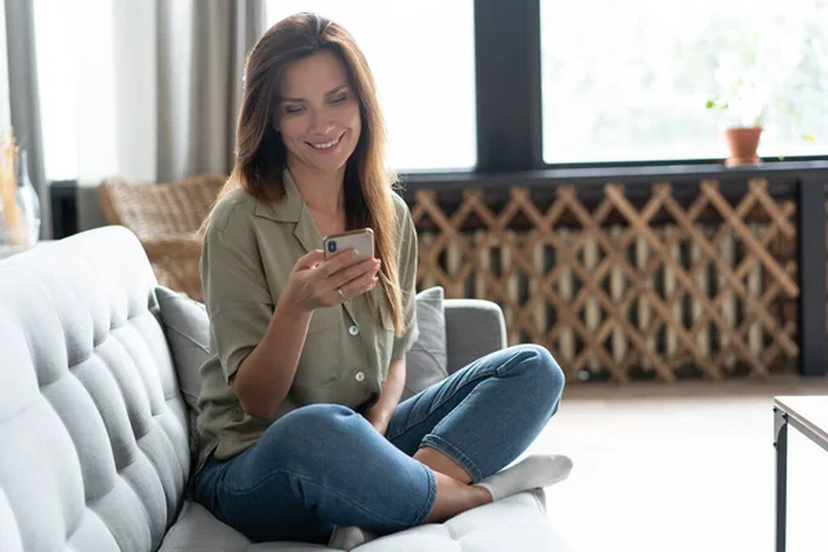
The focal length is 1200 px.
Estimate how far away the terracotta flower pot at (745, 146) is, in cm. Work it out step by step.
Endpoints: (743, 127), (743, 165)
Real size ≈ 13.2 cm
Size in pixels = 165 - 127 = 38 px
Distance = focal length · real size / size in pixels = 1200 · 13.2 / 38 = 416.8 cm
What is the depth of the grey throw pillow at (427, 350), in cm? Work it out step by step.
Endpoints: (434, 286), (423, 390)
Real size ≈ 18.2 cm
Size in pixels = √((434 - 423)² + (390 - 286)²) = 105 px
Distance = focal length · real size / size in pixels = 1200 · 18.2 / 105 = 208.0 cm
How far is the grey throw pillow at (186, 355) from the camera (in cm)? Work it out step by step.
Endpoints: (159, 285), (195, 409)
Real size ≈ 20.5 cm
Size in pixels = √((195 - 159)² + (409 - 285)²) = 129 px
Distance = focal length · real size / size in pixels = 1200 · 20.5 / 129 = 190.7 cm
